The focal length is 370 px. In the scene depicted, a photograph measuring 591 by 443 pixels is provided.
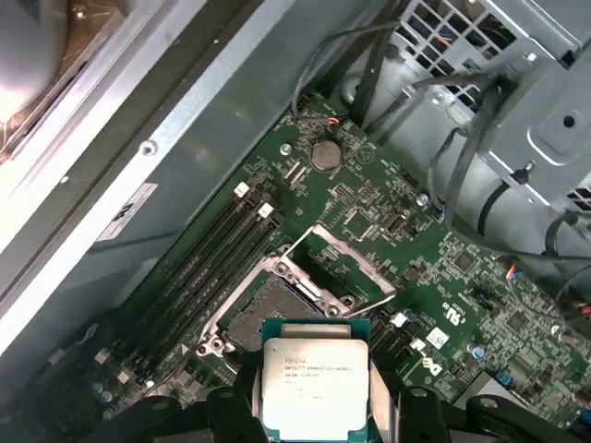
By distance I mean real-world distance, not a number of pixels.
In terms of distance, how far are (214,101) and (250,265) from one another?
16.3cm

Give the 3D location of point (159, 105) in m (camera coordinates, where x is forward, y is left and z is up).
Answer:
(0.105, 0.039, 0.035)

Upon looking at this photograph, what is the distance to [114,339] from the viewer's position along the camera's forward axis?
0.853ft

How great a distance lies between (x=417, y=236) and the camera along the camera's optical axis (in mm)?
258

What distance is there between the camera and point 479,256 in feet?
0.849

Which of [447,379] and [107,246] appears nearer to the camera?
[107,246]

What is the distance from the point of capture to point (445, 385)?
0.264 meters

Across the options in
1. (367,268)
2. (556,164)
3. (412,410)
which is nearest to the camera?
(412,410)

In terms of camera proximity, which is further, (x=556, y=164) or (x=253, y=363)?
(x=556, y=164)

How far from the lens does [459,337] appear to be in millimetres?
262

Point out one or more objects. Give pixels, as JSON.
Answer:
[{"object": "motherboard socket", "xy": [264, 313]}]

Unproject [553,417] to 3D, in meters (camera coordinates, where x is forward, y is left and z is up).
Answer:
(0.265, -0.189, -0.141)

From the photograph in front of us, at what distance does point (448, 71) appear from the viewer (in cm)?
23.9

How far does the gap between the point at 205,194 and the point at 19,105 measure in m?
0.163

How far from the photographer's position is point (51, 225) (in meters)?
0.107

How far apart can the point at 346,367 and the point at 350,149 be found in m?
0.157

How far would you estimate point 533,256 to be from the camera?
0.246 meters

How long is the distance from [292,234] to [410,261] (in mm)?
86
